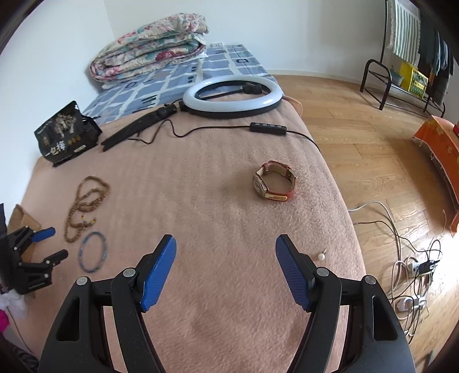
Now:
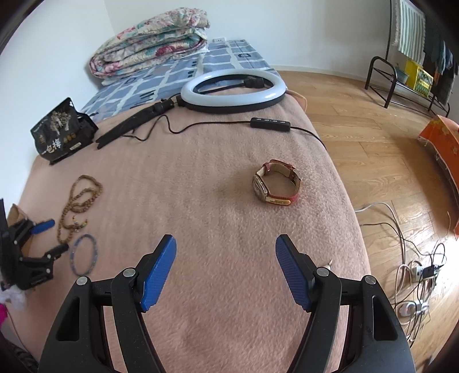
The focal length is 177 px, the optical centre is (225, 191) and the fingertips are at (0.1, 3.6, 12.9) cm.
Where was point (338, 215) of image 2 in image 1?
[330, 209]
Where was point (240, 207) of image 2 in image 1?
[242, 203]
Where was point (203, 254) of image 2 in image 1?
[210, 246]
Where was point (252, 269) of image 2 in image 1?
[254, 258]
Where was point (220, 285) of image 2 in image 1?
[226, 273]
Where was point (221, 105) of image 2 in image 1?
[222, 111]
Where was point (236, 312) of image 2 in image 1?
[241, 297]
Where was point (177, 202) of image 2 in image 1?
[184, 199]
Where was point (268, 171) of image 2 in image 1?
[266, 171]
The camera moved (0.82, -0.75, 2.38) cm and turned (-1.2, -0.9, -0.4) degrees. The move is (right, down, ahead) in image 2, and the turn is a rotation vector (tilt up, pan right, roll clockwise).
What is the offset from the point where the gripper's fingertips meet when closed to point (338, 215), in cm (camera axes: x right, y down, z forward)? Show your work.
Same point in image 1: (330, 209)
Lens distortion: too large to triangulate
Estimated depth ~ 18.7 cm
Right of the camera ~ 14.0 cm
Down from the camera ~ 3.0 cm
From the fingertips = (right, down, depth) - fingertips = (14.0, 3.0, 18.7) - (0.1, 3.6, 12.9) = (13.9, -0.6, 5.8) cm
Would closing now pinch that exact spot? no
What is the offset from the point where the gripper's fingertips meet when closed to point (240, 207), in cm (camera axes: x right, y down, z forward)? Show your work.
Same point in image 1: (242, 203)
Lens distortion: small
With the camera's turn undone = (242, 203) rotated by (1.2, 0.9, 0.4) degrees = (245, 199)
Parallax in y = 199 - 207 = -8 px, too small to triangulate
Estimated depth ~ 20.8 cm
Right of the camera = (x - centre x) * depth / focal length = (240 - 225) * 20.8 / 177 = 1.8 cm
Down from the camera = (y - centre y) * depth / focal length = (207 - 191) * 20.8 / 177 = 1.9 cm
From the fingertips = (right, down, depth) - fingertips = (1.8, 1.9, 20.8) - (0.1, 3.6, 12.9) = (1.7, -1.7, 7.9) cm
Would closing now pinch that exact spot? no
